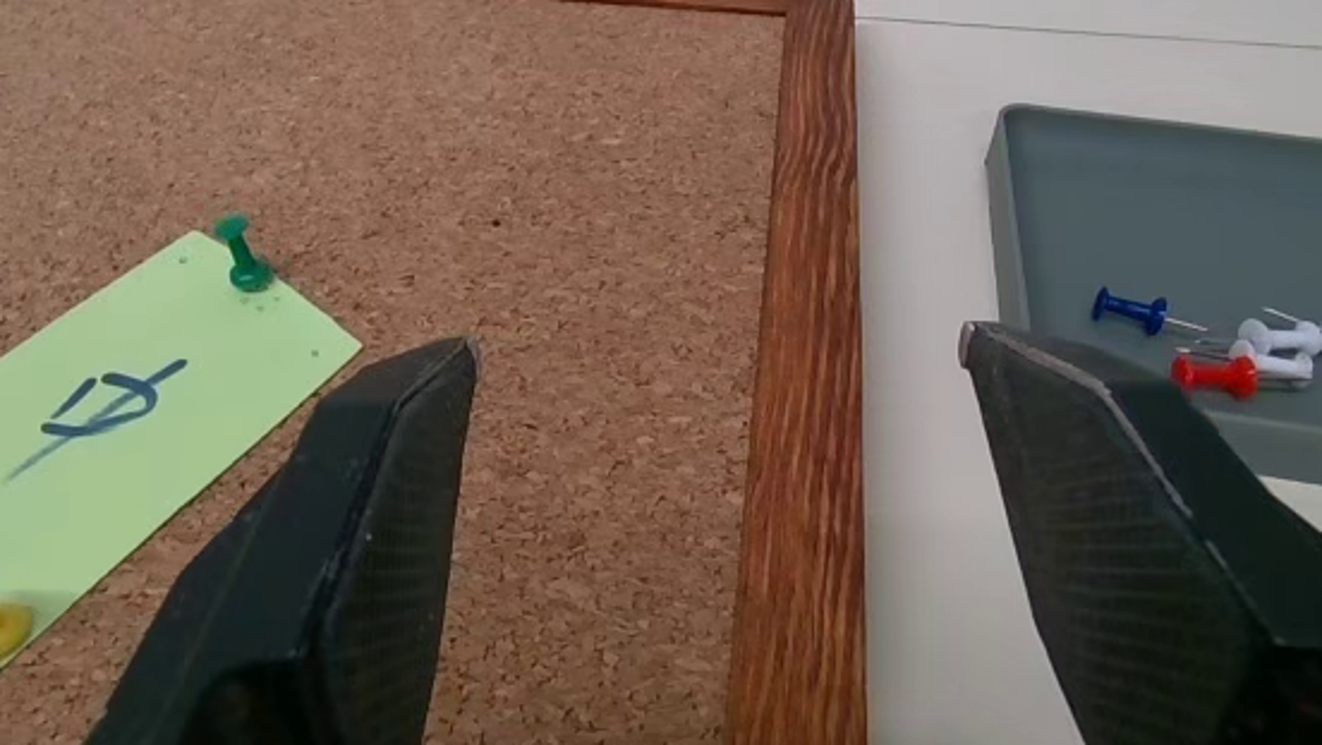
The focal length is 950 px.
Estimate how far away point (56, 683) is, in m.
0.127
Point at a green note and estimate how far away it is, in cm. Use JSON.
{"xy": [82, 432], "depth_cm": 15.6}
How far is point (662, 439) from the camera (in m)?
0.157
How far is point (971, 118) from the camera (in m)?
0.248
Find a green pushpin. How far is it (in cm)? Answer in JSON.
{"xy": [238, 250], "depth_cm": 17.7}
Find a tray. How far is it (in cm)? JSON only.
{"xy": [1124, 207], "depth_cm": 21.2}
